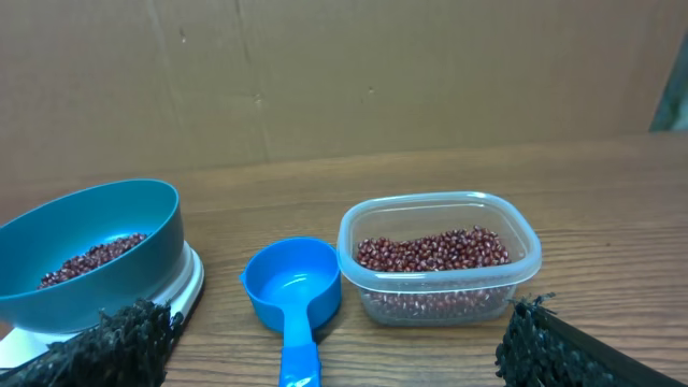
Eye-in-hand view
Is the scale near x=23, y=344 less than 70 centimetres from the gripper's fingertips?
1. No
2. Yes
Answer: 2
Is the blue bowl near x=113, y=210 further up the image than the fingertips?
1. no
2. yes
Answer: 2
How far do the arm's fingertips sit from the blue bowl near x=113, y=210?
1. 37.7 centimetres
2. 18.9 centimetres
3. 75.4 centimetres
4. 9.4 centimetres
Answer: 1
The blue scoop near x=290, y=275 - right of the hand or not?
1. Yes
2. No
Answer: 2
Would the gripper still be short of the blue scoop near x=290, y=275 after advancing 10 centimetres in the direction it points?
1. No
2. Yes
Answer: 2
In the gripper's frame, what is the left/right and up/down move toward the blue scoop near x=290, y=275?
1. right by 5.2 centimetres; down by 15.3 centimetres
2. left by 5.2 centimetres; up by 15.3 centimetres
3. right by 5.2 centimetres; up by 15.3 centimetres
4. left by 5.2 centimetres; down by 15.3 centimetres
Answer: 4
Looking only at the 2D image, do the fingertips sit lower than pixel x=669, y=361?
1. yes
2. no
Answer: 2
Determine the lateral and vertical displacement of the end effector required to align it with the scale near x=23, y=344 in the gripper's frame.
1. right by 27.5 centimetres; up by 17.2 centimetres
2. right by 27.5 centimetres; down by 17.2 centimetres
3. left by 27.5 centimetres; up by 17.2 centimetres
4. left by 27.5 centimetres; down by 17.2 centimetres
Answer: 4
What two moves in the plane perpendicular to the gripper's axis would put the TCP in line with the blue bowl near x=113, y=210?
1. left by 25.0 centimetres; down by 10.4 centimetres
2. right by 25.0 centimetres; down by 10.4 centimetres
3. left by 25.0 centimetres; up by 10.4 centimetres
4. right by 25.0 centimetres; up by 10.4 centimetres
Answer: 1
